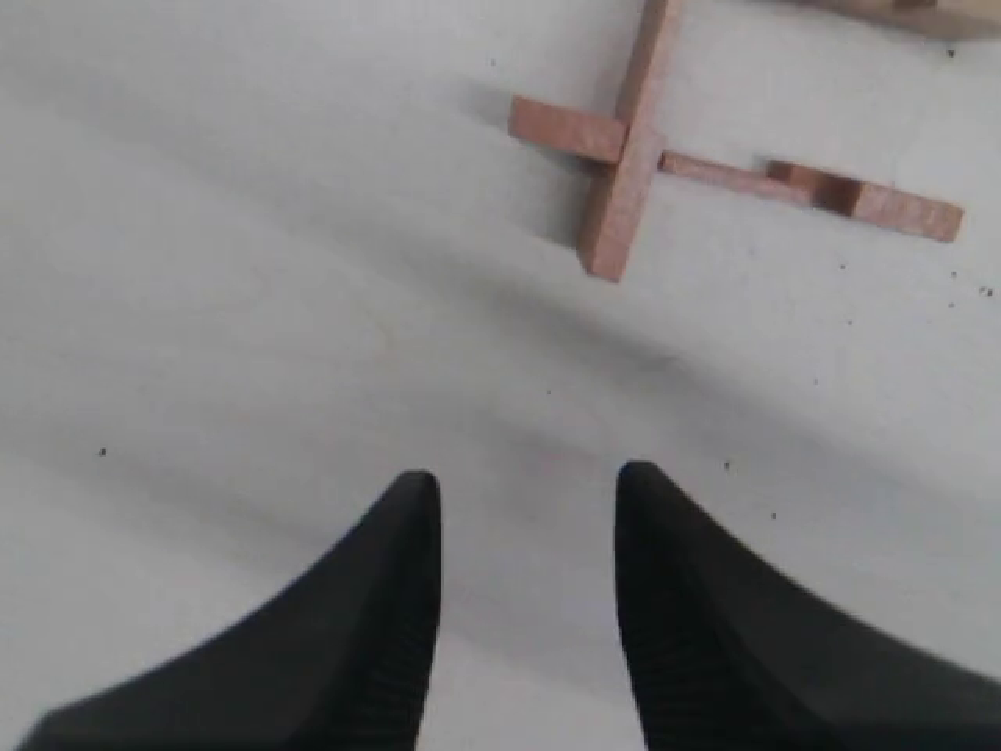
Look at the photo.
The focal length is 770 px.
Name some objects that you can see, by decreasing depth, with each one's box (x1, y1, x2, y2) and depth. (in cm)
1. wooden block: [660, 150, 813, 205]; 14.1 cm
2. wooden block: [616, 0, 685, 125]; 13.2 cm
3. wooden block: [579, 128, 666, 282]; 13.1 cm
4. brown wooden puzzle piece: [510, 0, 963, 282]; 12.8 cm
5. wooden block: [508, 97, 627, 164]; 12.7 cm
6. wooden block: [768, 161, 965, 243]; 12.7 cm

